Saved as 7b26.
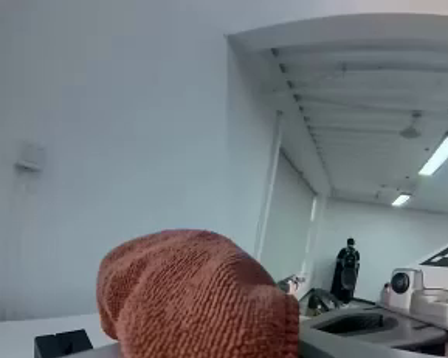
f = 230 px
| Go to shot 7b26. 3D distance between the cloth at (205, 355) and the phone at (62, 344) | 0.52 m |
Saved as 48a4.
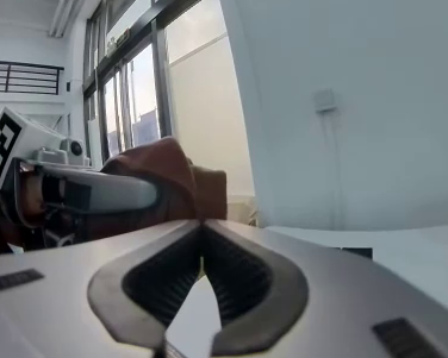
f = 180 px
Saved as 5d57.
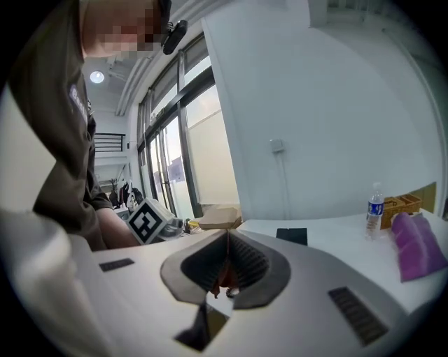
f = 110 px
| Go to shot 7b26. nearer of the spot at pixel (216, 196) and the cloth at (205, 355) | the cloth at (205, 355) |
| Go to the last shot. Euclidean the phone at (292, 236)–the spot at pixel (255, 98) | 0.90 m |
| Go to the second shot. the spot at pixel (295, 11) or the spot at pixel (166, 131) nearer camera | the spot at pixel (295, 11) |
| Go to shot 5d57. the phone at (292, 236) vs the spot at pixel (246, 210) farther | the spot at pixel (246, 210) |
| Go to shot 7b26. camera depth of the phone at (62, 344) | 0.36 m |
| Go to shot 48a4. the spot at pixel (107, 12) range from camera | 1.80 m |
